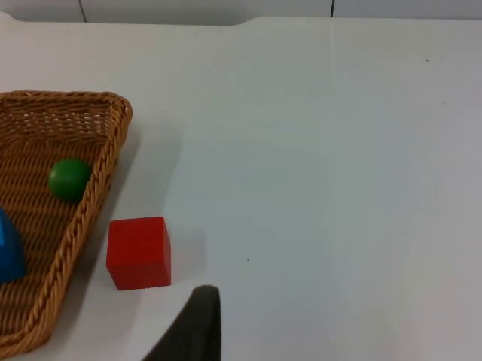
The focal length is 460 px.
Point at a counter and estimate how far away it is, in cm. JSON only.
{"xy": [338, 151], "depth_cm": 54.2}
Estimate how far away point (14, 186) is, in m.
0.498
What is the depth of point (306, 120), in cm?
57.8
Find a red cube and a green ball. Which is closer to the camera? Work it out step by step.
Red cube: at (138, 252), depth ~ 40.1 cm
Green ball: at (68, 179), depth ~ 45.2 cm
Depths: 40.1 < 45.2
Closer to the camera: red cube
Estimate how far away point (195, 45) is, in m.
0.688
